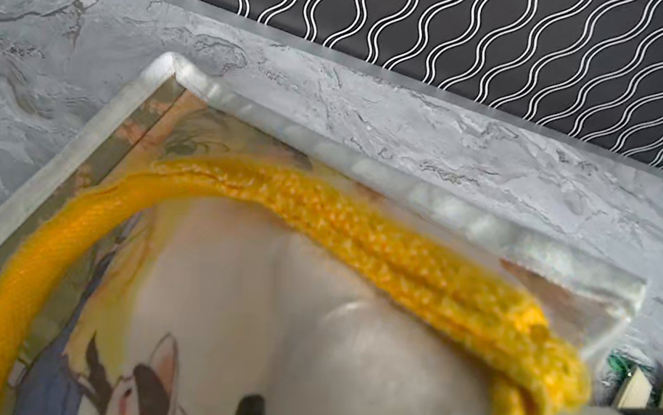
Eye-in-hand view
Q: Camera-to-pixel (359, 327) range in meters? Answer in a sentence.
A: Pixel (359, 327) appears at a camera distance of 0.091 m.
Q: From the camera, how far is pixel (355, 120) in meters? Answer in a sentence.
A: Pixel (355, 120) sits 0.496 m from the camera.
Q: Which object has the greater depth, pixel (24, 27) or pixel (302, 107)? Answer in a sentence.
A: Comparing pixel (24, 27) with pixel (302, 107), the object at greater depth is pixel (302, 107).
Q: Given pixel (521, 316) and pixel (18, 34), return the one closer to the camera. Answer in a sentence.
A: Between pixel (521, 316) and pixel (18, 34), the one that comes first in depth is pixel (521, 316).
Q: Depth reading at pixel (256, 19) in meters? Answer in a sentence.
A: In this image, the depth of pixel (256, 19) is roughly 0.507 m.
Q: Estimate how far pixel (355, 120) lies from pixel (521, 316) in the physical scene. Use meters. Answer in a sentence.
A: distance from pixel (521, 316) to pixel (355, 120) is roughly 0.427 m
